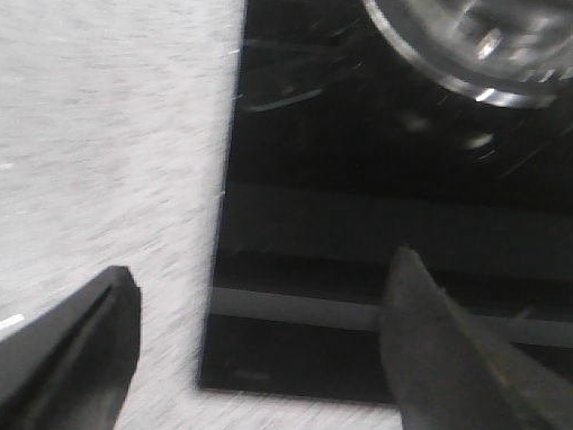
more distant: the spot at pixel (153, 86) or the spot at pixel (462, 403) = the spot at pixel (153, 86)
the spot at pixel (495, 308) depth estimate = 27cm
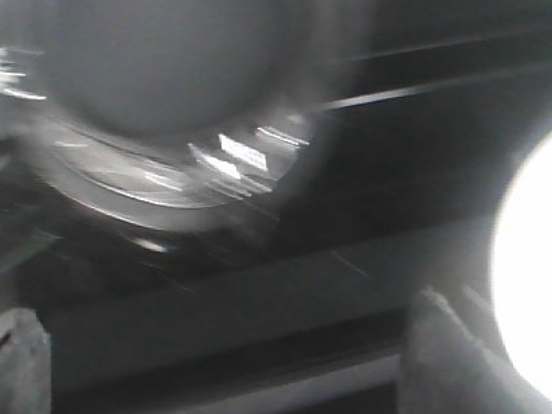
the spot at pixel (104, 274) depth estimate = 35cm
